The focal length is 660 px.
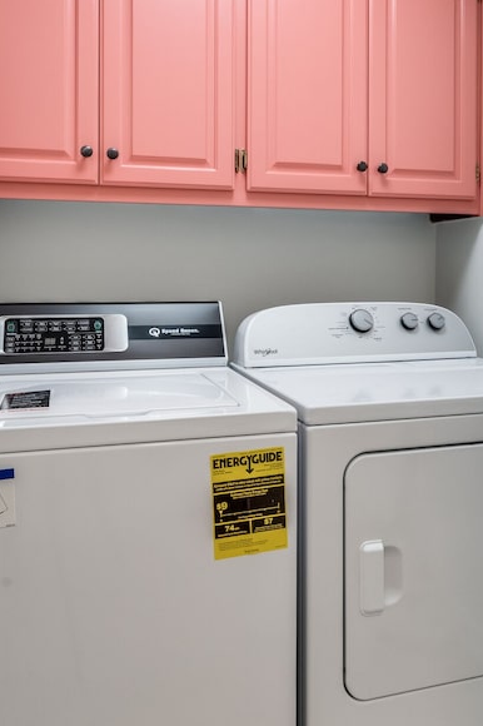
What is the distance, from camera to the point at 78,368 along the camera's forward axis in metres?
1.91

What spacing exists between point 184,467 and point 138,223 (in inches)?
43.1

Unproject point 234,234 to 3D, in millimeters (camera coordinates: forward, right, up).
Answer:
(2275, -23, 449)

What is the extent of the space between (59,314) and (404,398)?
102 cm

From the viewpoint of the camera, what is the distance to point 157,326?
78.5 inches

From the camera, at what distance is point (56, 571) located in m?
1.32

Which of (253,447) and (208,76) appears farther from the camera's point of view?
(208,76)

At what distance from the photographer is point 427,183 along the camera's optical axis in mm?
2056

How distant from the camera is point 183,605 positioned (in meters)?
1.39

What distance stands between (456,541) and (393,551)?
6.0 inches

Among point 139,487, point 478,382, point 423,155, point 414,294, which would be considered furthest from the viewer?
point 414,294

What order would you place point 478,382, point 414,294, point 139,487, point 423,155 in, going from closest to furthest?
point 139,487
point 478,382
point 423,155
point 414,294

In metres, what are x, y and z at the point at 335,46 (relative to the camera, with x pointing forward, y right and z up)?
(1.91, 0.29, 0.97)

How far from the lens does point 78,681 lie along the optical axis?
1355 millimetres

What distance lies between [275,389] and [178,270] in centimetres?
77

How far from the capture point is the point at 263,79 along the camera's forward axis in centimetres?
187

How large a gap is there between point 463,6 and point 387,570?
1728 millimetres

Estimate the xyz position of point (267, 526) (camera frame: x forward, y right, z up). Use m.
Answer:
(1.41, 0.06, -0.33)

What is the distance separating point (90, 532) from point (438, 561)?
2.50 ft

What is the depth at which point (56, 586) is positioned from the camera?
1324mm

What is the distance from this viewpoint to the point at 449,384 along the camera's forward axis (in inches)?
65.9

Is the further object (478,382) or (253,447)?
(478,382)
